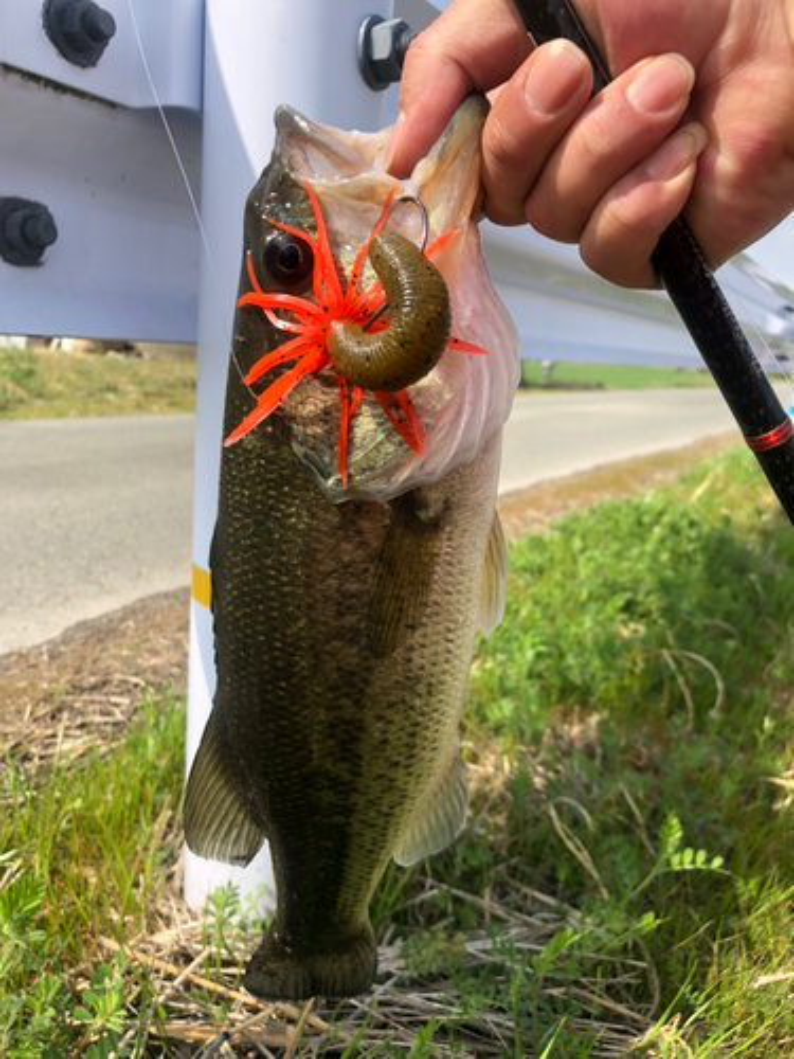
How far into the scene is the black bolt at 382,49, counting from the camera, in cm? 45.3 centimetres
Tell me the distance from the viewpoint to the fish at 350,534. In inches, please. 15.0 inches
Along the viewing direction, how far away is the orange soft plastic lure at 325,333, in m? 0.346 metres
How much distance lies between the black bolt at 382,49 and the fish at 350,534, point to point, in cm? 21.1 centimetres
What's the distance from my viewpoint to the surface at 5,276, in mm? 435 millimetres
